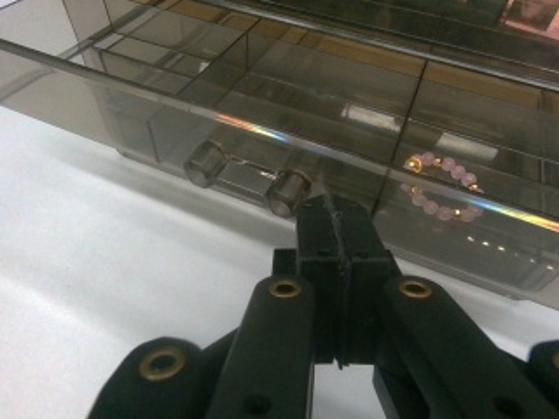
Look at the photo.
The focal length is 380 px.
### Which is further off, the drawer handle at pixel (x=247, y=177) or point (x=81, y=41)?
point (x=81, y=41)

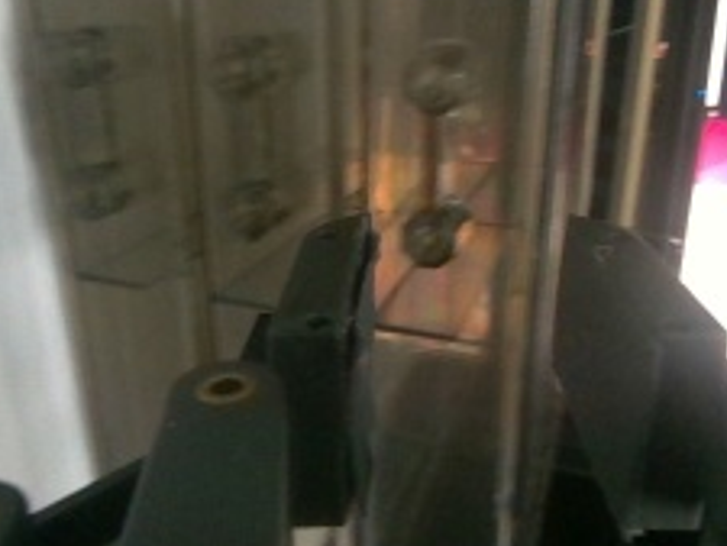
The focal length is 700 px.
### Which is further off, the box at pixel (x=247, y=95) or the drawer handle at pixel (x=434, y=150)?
the box

